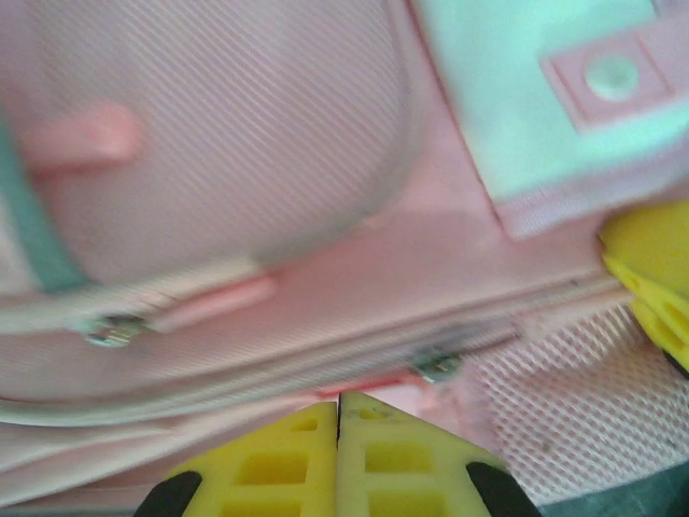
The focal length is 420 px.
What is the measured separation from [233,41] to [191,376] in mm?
94

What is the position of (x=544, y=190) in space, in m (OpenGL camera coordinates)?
(0.056, 0.019, -0.114)

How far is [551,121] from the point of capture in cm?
11.3

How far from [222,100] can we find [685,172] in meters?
0.128

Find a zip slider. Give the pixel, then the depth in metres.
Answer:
[436,366], 0.125 metres

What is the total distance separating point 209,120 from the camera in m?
0.115

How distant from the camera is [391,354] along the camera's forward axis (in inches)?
4.81

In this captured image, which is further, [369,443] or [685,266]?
[685,266]

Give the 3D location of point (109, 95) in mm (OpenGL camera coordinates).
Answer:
(-62, 44, -113)

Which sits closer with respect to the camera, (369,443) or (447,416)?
(369,443)

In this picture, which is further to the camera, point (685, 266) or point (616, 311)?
point (616, 311)

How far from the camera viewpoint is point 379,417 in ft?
0.261

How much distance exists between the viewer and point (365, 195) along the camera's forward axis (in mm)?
118

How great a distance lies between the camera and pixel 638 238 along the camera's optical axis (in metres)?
0.113

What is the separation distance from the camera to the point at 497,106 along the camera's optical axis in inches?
4.52

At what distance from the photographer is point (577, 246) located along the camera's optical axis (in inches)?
4.86

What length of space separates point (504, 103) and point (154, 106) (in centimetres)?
9.5

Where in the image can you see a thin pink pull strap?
(377, 383)

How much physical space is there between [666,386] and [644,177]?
7.0 cm
